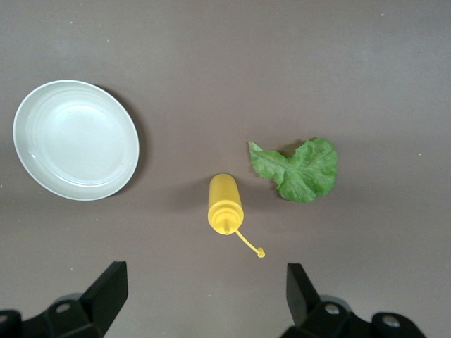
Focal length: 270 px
Pointing the fingers straight at the green lettuce leaf calls for a shift of 14.0 cm to the right and 2.5 cm up.
In the camera picture, the jaws need to travel toward the beige plate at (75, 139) by going up.
The beige plate lies to the gripper's left.
The horizontal offset in the image from the tool tip to the yellow squeeze bottle is 0.9 cm to the right.
Depth-wise, along the approach, the green lettuce leaf lies in front of the fingers by 31.9 cm.
